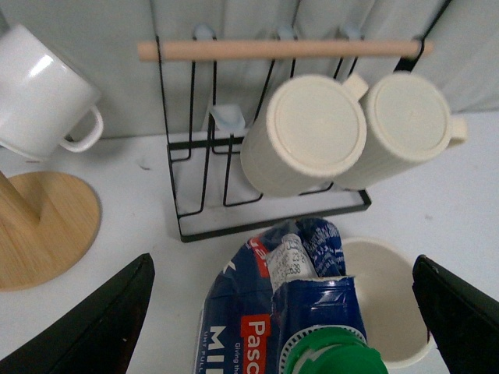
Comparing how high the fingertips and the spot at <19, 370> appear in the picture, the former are higher.
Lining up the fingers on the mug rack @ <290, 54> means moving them 0.023 m right and 0.042 m up.
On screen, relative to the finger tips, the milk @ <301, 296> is lower.
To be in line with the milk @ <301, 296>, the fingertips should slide 0.007 m right.
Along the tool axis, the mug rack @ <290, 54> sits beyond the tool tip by 0.183 m.
